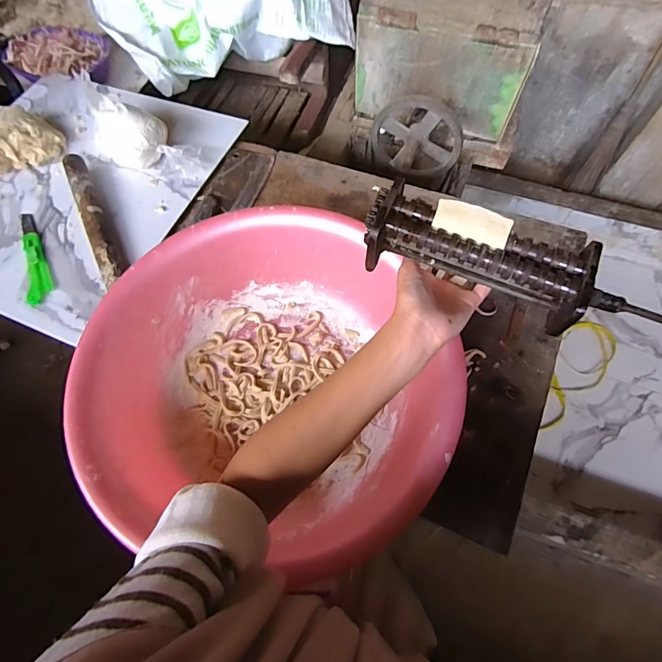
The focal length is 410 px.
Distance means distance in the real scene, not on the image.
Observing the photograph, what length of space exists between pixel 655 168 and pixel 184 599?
189.3 cm

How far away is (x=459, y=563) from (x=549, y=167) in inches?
62.38

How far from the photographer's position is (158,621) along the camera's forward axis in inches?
8.69

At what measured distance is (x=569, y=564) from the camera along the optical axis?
116.8 cm

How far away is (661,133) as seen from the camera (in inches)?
53.56

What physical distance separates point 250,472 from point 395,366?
148 mm

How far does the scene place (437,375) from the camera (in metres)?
0.435

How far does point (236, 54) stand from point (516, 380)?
1238 mm

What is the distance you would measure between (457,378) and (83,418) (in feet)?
1.288

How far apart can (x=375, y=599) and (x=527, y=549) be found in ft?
3.287

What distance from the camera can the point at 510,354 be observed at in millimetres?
544

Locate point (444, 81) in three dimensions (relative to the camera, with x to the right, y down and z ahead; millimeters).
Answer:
(240, -526, 859)

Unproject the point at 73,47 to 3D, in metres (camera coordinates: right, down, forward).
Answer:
(-0.697, -0.768, 1.106)

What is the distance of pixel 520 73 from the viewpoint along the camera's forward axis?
2.616 feet

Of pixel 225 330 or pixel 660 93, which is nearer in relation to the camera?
pixel 225 330

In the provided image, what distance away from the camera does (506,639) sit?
1150 mm

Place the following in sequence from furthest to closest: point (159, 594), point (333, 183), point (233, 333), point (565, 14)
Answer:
point (565, 14), point (333, 183), point (233, 333), point (159, 594)

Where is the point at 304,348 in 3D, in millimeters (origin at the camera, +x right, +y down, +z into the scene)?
(-36, 24, 557)

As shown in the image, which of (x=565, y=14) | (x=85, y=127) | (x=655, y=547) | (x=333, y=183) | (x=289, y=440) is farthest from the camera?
(x=565, y=14)

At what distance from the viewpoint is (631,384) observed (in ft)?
4.404

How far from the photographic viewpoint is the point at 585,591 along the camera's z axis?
3.723 ft

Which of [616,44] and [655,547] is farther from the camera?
[616,44]
